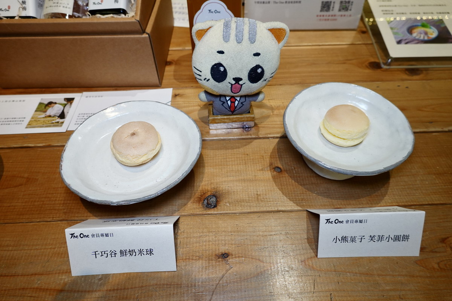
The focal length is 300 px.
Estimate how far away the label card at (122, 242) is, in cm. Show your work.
Opposite edges: (67, 248), (174, 242)
Real size ≈ 11.0 cm
Apparent size = sqrt((174 - 67)^2 + (248 - 242)^2) = 107 px
Depth = focal length * real size / apparent size = 300 * 11.0 / 107 = 30.8 cm
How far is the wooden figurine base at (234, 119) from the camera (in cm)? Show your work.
Opposite edges: (208, 116), (254, 116)
Real size ≈ 6.8 cm
Apparent size = 254 - 208 = 46 px
Depth = focal length * real size / apparent size = 300 * 6.8 / 46 = 44.3 cm
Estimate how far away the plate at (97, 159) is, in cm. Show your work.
Opposite edges: (61, 153), (200, 153)
Real size ≈ 16.9 cm
Apparent size = 200 - 61 = 139 px
Depth = focal length * real size / apparent size = 300 * 16.9 / 139 = 36.5 cm
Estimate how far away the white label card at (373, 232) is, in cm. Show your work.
Opposite edges: (318, 232), (422, 231)
Real size ≈ 10.9 cm
Apparent size = sqrt((422 - 318)^2 + (232 - 231)^2) = 104 px
Depth = focal length * real size / apparent size = 300 * 10.9 / 104 = 31.4 cm
